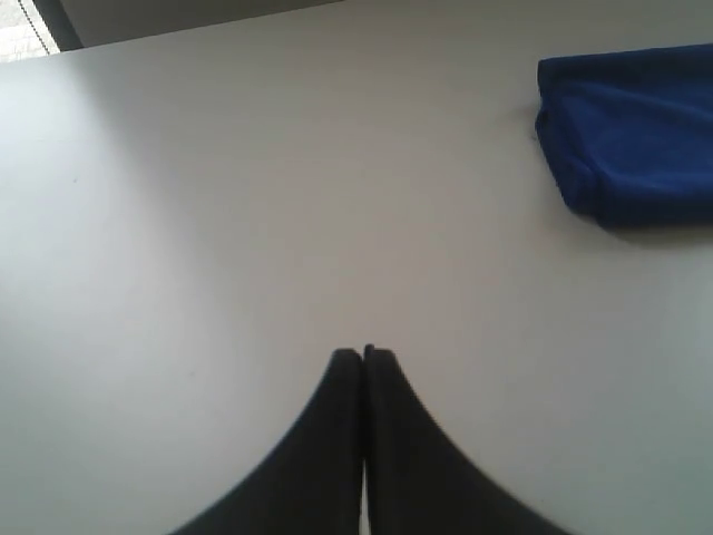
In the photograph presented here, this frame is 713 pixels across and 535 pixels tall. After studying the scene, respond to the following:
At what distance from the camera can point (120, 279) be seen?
0.347m

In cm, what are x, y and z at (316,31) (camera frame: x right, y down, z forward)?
(-4.3, -24.1, 62.8)

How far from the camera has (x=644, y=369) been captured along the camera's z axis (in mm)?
252

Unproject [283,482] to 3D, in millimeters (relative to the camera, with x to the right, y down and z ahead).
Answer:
(-9, 30, 70)

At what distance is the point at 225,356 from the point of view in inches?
11.37

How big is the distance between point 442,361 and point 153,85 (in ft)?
1.493

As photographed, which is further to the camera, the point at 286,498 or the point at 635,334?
the point at 635,334

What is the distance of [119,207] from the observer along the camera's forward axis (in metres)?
0.408

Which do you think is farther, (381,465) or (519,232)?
(519,232)

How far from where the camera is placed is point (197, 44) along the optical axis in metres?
0.652

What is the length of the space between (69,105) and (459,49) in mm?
395

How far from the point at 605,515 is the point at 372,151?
28.6cm

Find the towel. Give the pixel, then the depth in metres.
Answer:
[634,135], 0.363 metres

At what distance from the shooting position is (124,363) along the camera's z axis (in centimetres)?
29.5

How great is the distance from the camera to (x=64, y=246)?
38.0 cm

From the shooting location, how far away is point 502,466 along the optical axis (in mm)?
227

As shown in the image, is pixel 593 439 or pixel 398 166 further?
pixel 398 166
